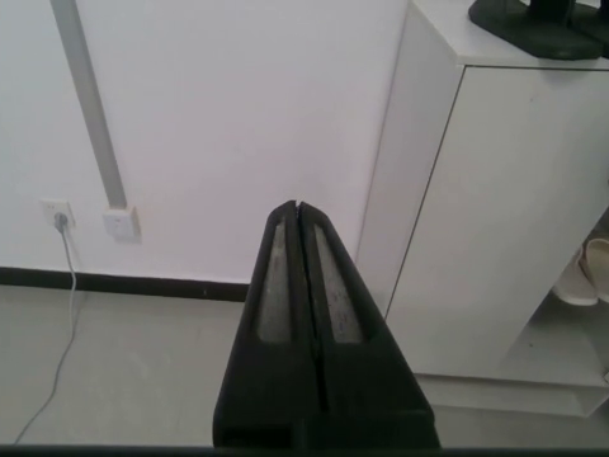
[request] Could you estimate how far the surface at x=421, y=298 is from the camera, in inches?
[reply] 29.9
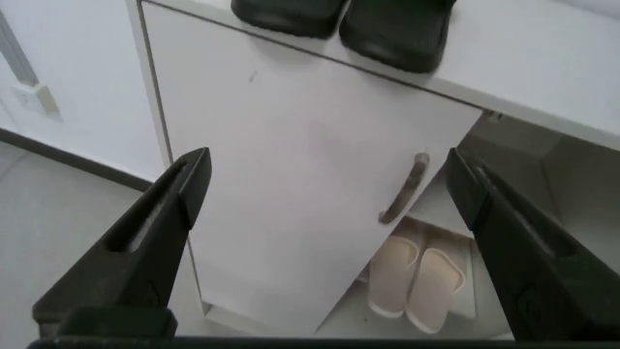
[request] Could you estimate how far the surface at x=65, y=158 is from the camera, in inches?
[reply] 39.6
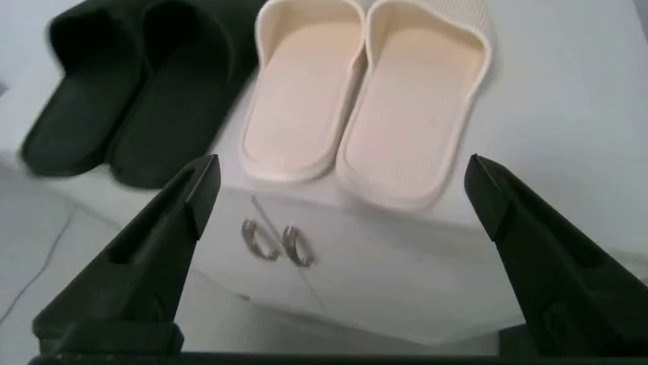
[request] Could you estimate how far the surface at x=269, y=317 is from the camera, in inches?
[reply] 39.0
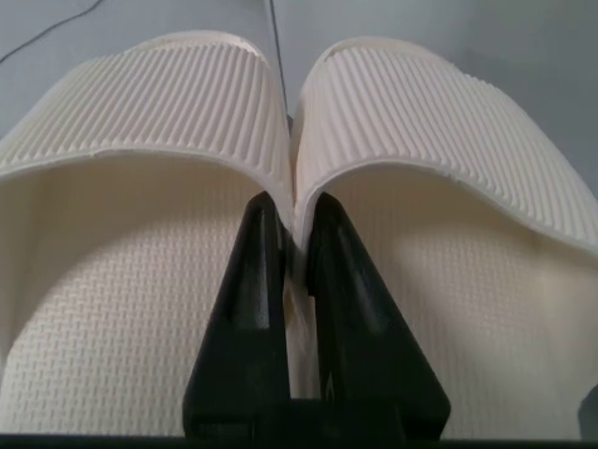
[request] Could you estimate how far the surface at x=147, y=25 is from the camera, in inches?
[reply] 39.0
